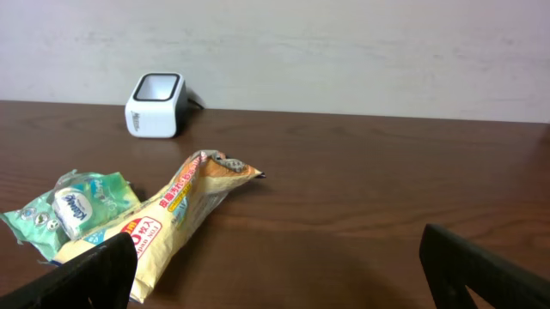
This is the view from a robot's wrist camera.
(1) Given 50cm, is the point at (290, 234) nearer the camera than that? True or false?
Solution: True.
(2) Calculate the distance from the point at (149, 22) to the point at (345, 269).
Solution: Looks like 0.550m.
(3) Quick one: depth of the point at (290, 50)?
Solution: Close to 0.547m.
